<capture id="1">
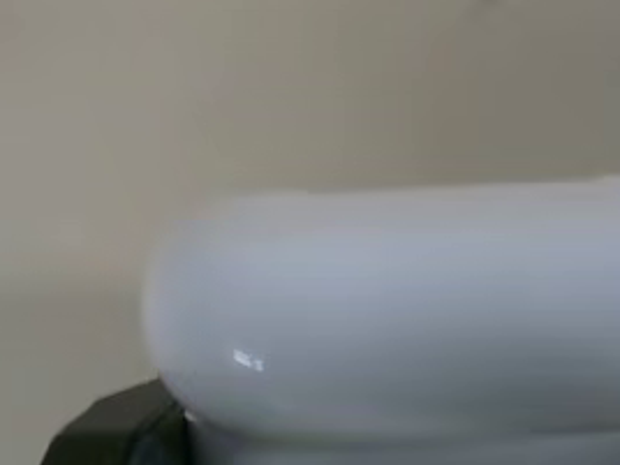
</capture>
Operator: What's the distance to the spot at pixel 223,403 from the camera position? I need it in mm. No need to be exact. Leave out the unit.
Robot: 77
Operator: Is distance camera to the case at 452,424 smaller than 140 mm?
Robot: Yes
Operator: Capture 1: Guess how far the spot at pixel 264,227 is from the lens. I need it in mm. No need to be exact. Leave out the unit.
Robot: 79
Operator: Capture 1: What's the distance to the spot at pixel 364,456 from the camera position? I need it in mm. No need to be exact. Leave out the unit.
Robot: 78
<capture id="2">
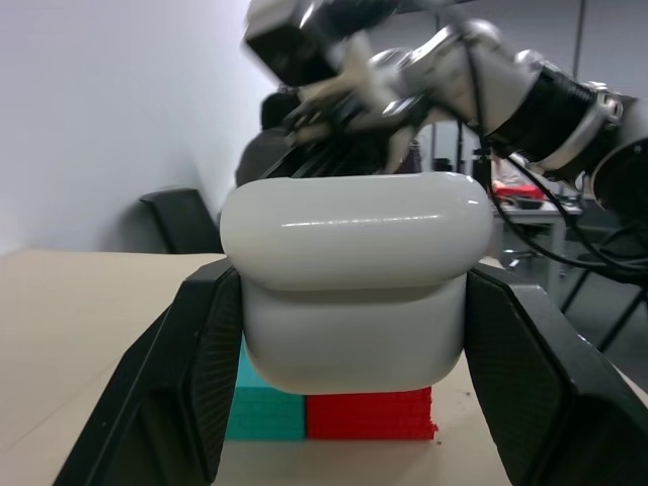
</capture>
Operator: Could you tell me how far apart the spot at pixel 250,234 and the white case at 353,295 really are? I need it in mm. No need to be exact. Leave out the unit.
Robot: 24
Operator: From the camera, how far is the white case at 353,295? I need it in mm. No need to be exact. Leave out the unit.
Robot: 81
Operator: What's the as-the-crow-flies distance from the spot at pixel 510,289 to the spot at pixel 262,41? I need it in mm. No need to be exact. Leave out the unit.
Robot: 150
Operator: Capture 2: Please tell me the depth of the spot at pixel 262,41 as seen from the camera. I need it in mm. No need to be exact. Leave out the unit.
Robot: 170
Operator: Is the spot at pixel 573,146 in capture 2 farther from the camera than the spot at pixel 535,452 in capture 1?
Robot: Yes
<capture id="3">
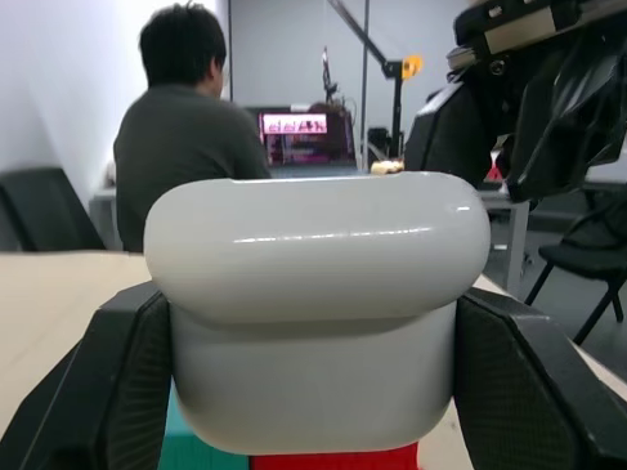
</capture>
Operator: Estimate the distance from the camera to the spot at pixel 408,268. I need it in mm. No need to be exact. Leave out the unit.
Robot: 76
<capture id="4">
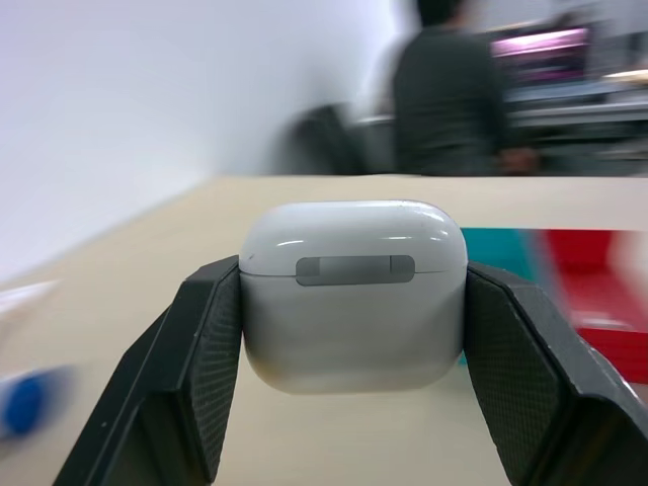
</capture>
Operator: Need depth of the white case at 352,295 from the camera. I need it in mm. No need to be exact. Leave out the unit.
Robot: 86
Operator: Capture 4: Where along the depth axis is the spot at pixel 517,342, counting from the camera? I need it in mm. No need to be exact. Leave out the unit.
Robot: 68
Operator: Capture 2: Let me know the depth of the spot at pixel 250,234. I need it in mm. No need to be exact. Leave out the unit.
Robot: 75
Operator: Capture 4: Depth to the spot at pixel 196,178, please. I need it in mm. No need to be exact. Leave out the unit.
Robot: 789
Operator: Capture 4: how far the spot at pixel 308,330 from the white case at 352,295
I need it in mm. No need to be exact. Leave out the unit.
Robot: 13
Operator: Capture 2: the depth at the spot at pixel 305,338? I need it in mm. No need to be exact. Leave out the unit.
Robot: 83
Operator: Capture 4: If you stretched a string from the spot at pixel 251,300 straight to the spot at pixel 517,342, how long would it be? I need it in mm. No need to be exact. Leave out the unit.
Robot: 54
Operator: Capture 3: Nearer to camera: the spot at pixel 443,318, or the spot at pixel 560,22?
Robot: spot at pixel 443,318
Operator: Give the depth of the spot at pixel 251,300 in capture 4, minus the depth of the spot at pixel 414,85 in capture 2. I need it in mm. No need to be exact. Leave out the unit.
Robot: -156
